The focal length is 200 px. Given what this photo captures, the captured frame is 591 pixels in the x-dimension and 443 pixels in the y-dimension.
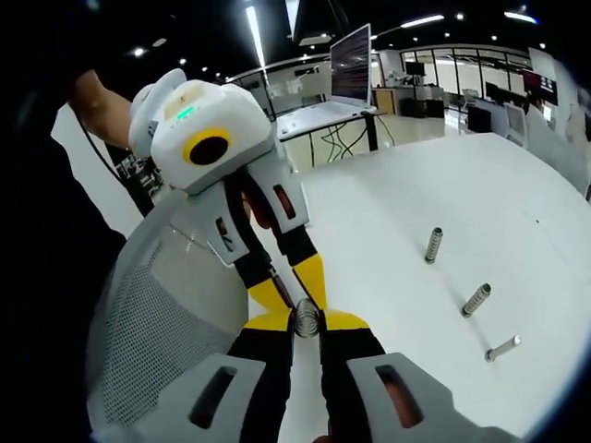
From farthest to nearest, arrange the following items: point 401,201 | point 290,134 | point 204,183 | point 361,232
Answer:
point 290,134
point 401,201
point 361,232
point 204,183

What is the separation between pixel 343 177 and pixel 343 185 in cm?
3.7

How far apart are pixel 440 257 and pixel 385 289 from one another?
3.98 inches

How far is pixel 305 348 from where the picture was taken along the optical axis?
196 mm

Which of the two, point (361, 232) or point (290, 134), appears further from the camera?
point (290, 134)

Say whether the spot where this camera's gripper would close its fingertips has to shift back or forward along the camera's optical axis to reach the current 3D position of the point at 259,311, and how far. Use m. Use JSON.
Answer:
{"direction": "forward", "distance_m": 0.126}

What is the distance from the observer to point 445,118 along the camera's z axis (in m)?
3.259

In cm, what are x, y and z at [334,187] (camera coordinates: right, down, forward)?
(7.3, -8.8, 44.9)

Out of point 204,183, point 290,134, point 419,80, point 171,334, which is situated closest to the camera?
point 204,183

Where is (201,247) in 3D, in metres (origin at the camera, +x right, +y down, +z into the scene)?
(-0.191, 0.042, 0.330)

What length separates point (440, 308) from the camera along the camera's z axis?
18.0 cm

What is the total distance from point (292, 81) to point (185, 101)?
19.788 feet

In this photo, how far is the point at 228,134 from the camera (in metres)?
0.089

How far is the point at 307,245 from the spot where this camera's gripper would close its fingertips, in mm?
49

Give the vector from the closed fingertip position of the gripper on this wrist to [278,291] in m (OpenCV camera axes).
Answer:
(-0.022, -0.015, 0.008)

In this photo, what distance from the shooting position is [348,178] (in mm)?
467

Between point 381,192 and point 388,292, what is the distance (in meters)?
0.234

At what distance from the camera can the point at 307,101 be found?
4.823 metres

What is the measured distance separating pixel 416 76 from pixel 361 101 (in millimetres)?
5029

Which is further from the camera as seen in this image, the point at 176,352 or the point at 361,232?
the point at 361,232

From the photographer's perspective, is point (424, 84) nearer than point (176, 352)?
No

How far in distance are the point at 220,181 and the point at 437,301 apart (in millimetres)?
267

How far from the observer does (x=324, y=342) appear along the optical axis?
3.10 inches

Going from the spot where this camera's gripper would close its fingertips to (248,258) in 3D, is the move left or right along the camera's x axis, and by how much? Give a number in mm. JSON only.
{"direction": "left", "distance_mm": 43}

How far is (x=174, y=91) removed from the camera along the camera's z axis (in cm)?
7.8

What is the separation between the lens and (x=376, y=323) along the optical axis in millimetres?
197

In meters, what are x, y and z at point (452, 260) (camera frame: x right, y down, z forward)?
(0.217, 0.051, 0.221)
